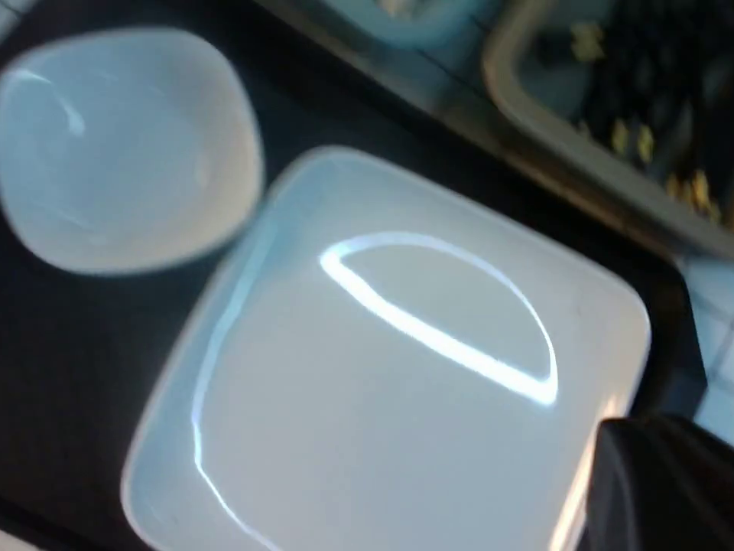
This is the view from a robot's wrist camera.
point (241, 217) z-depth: 359mm
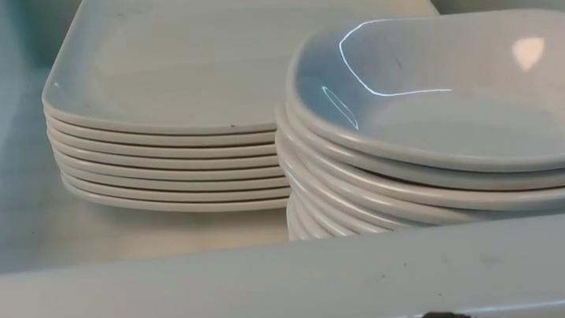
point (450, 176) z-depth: 212mm
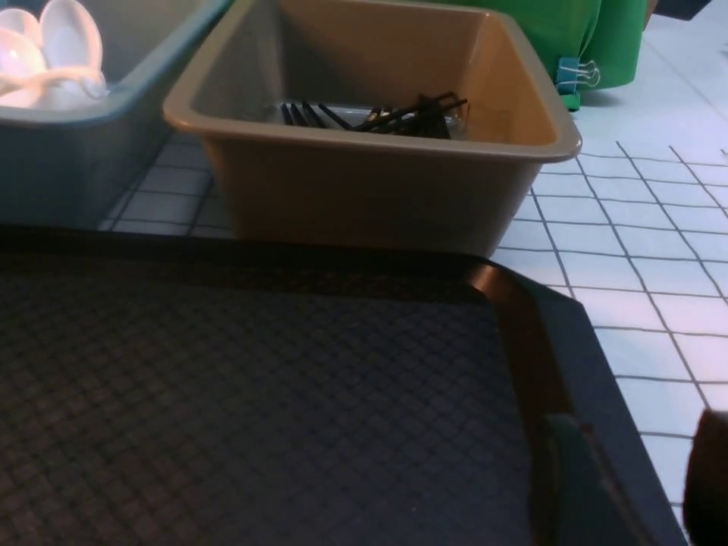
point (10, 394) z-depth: 315mm
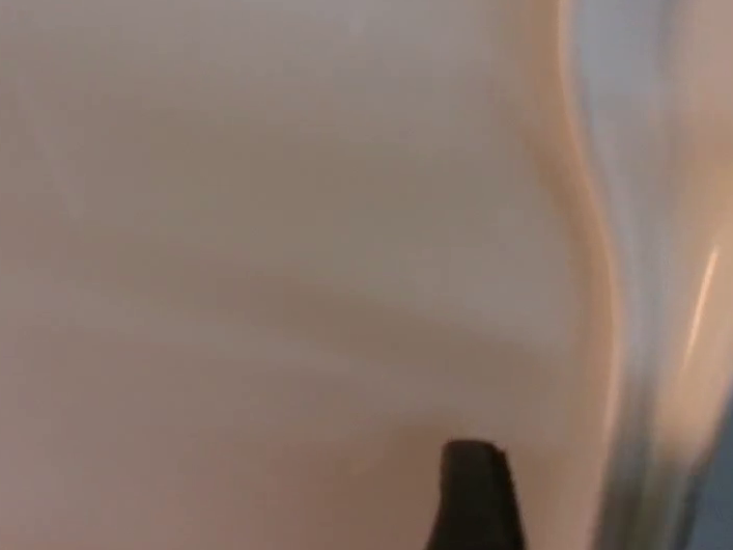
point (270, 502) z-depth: 148mm
